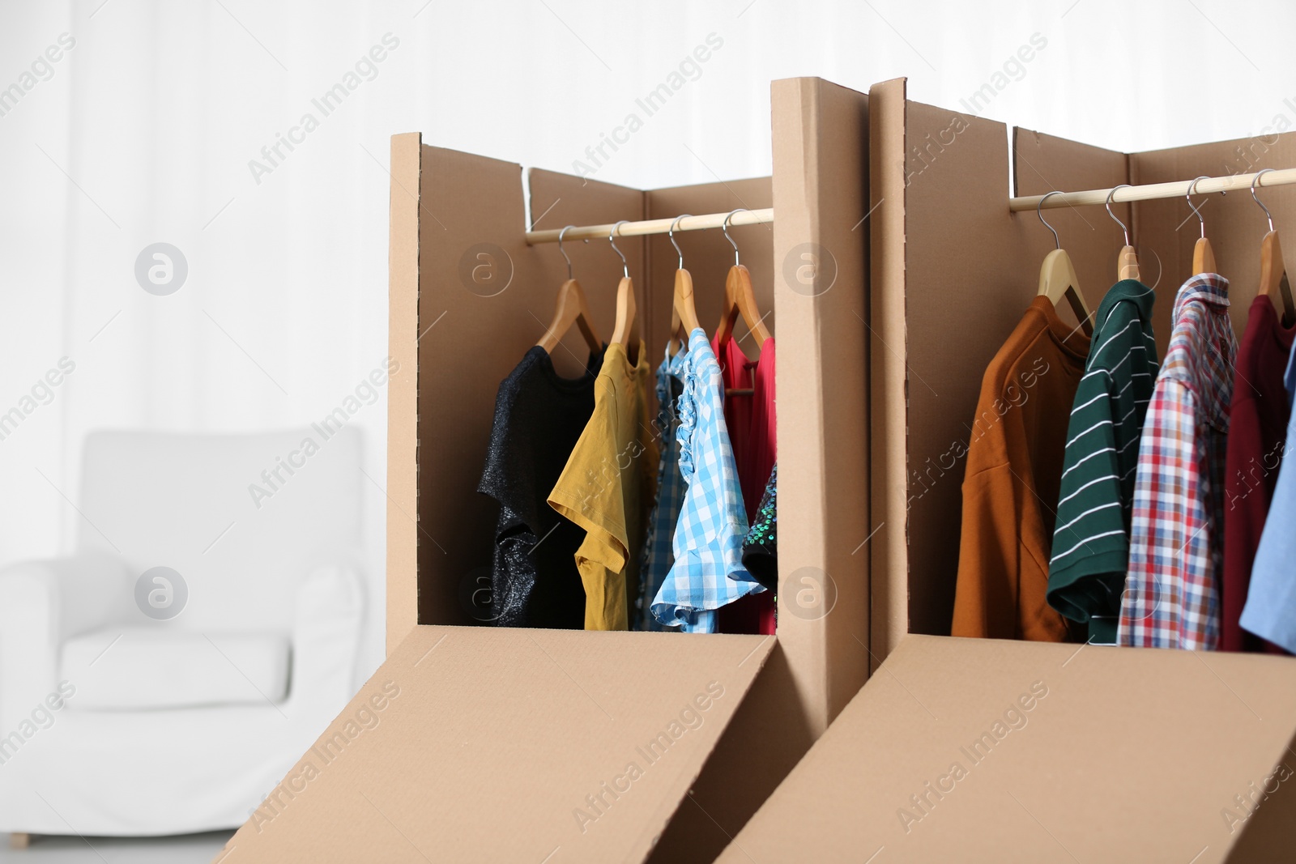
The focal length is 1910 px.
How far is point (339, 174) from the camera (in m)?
4.633
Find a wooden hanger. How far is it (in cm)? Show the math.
Pixel: (625, 304)
Endpoints: (617, 223), (632, 364)
Size in pixels = sqrt((632 - 617)^2 + (364 - 223)^2) = 142 px
Physical size: about 23.5 cm
Distance from the camera = focal length * physical size / size in pixels = 1910 * 23.5 / 142 = 316.1 cm
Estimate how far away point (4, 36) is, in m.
4.866
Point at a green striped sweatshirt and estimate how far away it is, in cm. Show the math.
Pixel: (1103, 457)
Endpoints: (1077, 621), (1131, 278)
Size in pixels = sqrt((1131 - 1077)^2 + (621 - 278)^2) = 347 px
Physical size: about 48.7 cm
Distance from the camera = focal length * physical size / size in pixels = 1910 * 48.7 / 347 = 268.1 cm
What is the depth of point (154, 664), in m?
4.256
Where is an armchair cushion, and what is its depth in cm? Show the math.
Pixel: (174, 669)
Endpoints: (60, 671), (288, 666)
Size in pixels = sqrt((288 - 60)^2 + (671 - 666)^2) = 228 px
Physical size: about 50.1 cm
Distance from the camera = focal length * physical size / size in pixels = 1910 * 50.1 / 228 = 419.7 cm
